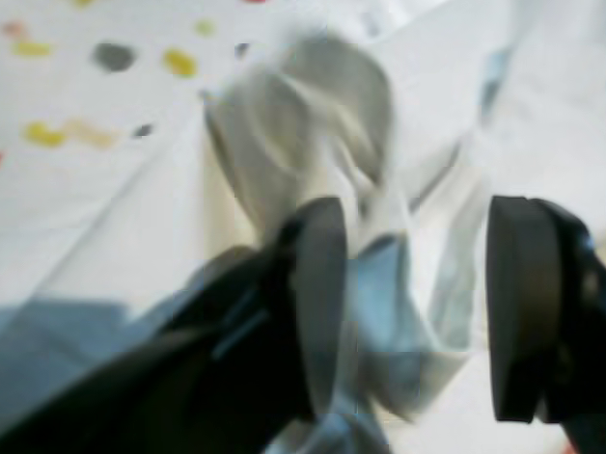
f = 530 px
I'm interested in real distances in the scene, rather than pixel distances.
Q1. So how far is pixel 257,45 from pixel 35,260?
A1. 4.7 inches

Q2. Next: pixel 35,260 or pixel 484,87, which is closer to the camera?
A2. Pixel 35,260

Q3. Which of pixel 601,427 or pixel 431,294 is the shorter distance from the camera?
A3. Pixel 601,427

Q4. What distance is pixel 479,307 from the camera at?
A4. 8.4 inches

